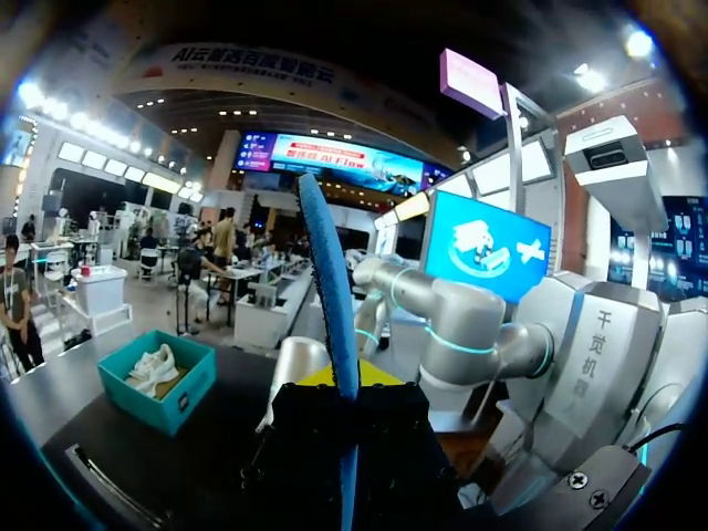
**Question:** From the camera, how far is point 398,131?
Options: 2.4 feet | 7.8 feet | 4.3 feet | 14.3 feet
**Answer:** 14.3 feet

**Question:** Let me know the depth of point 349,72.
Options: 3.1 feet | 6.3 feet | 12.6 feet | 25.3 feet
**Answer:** 12.6 feet

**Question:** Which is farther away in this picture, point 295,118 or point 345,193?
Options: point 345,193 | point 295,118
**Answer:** point 345,193

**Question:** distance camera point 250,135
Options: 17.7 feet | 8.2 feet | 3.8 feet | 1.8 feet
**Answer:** 17.7 feet

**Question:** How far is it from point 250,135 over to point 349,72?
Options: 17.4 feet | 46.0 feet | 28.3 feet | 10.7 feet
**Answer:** 10.7 feet

